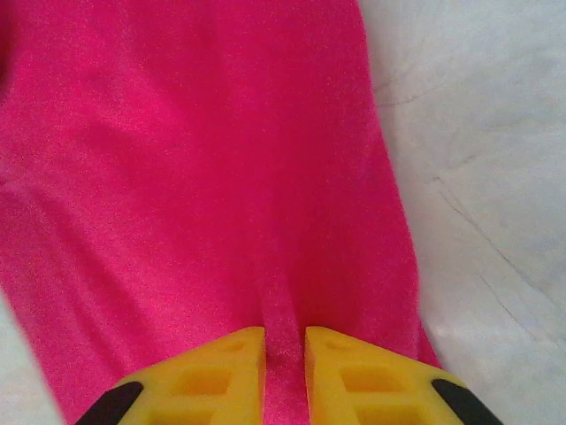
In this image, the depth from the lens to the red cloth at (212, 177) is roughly 114 millimeters.
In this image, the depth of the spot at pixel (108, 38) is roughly 115 millimeters.
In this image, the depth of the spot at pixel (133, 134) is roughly 121 millimeters.
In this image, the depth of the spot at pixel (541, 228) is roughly 92 millimeters.
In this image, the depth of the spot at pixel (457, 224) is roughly 100 millimeters.
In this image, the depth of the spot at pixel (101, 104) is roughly 124 millimeters.
